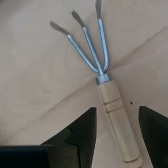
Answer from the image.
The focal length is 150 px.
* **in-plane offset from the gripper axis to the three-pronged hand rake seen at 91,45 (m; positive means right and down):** [-0.019, -0.043]
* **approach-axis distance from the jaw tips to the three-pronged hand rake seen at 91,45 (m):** 0.031
